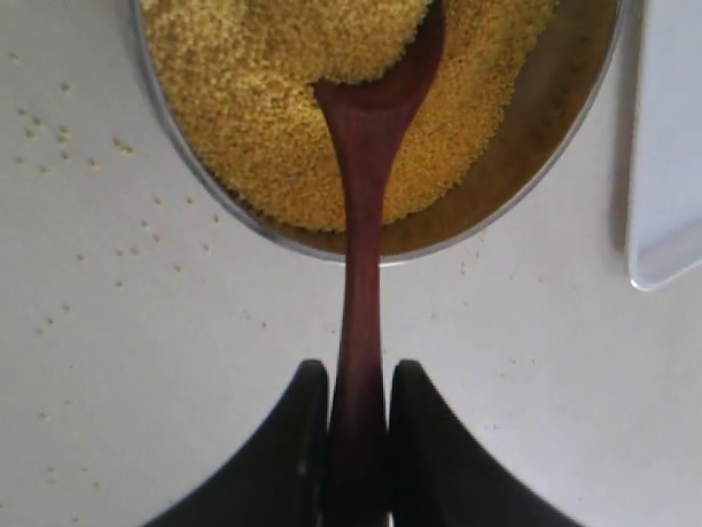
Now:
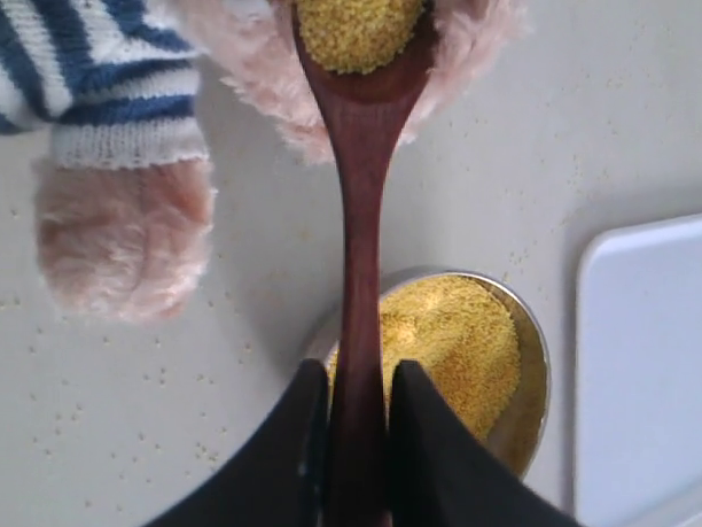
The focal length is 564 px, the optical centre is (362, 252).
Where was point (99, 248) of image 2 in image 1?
out of view
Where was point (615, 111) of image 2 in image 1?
out of view
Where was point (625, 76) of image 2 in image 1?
out of view
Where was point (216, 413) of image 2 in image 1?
[33, 51]
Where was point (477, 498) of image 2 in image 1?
on the gripper
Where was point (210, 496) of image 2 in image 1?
on the gripper
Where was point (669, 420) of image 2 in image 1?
out of view
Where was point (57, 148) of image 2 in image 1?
out of view
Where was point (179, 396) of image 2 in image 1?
out of view
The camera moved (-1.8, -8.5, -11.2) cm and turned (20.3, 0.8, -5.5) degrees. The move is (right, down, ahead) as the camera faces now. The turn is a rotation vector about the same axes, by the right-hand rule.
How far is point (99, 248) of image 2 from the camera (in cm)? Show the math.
Match in image 1: out of view, so can't triangulate
Estimated depth ≈ 15.1 cm
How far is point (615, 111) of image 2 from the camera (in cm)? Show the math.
Match in image 1: out of view, so can't triangulate
Estimated depth ≈ 38.2 cm
